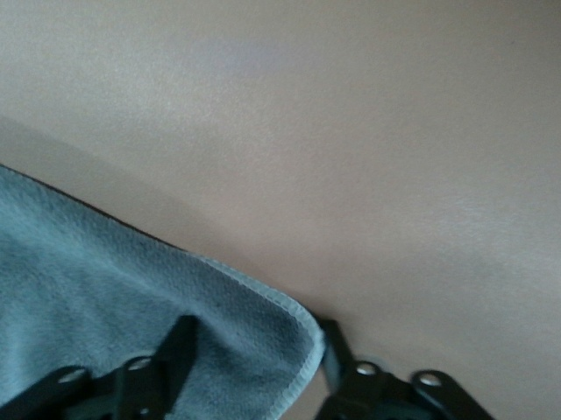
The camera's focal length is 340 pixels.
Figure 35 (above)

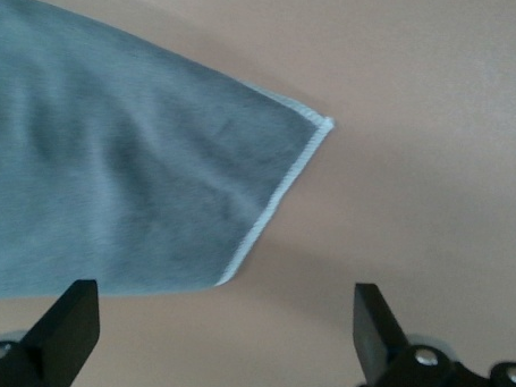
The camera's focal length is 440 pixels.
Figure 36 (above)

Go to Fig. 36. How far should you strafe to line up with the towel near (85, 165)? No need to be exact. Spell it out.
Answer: left by four inches
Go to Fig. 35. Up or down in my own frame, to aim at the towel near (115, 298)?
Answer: up
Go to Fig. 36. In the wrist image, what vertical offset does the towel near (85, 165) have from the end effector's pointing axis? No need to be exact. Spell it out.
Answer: up by one inch
